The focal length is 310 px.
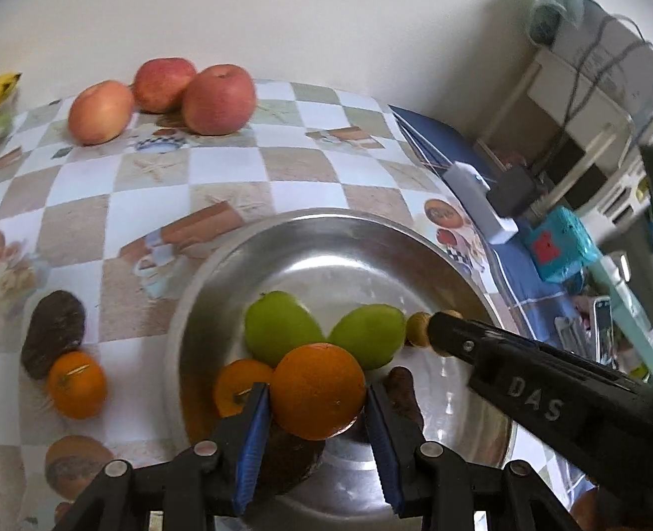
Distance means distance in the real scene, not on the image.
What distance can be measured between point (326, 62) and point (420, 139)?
0.609 ft

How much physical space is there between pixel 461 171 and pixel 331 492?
37.8 centimetres

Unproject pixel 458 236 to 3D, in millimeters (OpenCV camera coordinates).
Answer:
(137, -33, 300)

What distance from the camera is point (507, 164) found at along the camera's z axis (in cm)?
50.6

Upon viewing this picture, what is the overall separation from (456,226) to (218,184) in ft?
0.779

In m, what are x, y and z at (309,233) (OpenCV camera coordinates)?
(-0.012, -0.023, 0.213)

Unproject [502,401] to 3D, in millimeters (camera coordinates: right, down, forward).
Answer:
(53, 38, 74)

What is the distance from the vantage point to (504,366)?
7.7 cm

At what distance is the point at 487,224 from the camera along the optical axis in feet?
1.112

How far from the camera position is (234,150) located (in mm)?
272

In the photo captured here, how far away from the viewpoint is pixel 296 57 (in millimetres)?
377

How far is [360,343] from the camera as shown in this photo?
0.552 ft

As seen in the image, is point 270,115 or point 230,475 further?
point 270,115

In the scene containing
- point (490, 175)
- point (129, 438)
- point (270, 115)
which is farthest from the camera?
point (490, 175)

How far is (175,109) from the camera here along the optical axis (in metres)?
0.294

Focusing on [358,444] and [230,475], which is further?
[358,444]

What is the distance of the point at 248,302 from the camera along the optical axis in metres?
0.192

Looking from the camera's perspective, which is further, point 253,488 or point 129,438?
point 129,438

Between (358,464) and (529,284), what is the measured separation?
0.294 metres

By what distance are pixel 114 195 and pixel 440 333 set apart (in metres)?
0.253

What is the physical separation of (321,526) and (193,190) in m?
0.250

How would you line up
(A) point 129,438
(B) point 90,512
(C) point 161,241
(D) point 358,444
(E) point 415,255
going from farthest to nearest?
(E) point 415,255, (C) point 161,241, (D) point 358,444, (A) point 129,438, (B) point 90,512

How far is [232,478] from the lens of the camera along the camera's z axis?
0.201 feet
